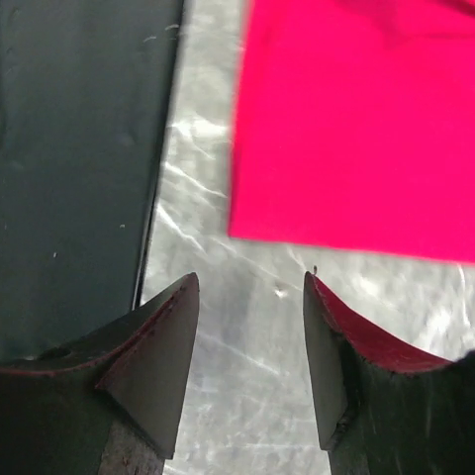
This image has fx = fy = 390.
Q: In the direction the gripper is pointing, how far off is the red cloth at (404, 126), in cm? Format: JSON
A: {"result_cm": 7.9}
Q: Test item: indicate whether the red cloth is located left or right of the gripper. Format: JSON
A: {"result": "right"}
